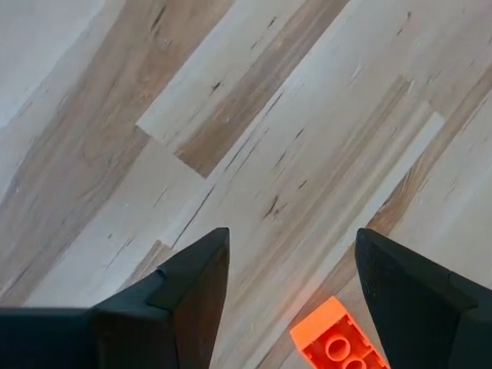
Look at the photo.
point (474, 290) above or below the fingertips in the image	below
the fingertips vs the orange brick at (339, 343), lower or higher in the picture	higher
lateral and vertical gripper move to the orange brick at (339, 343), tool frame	3 cm to the right, then 8 cm down
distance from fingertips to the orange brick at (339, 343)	10 cm
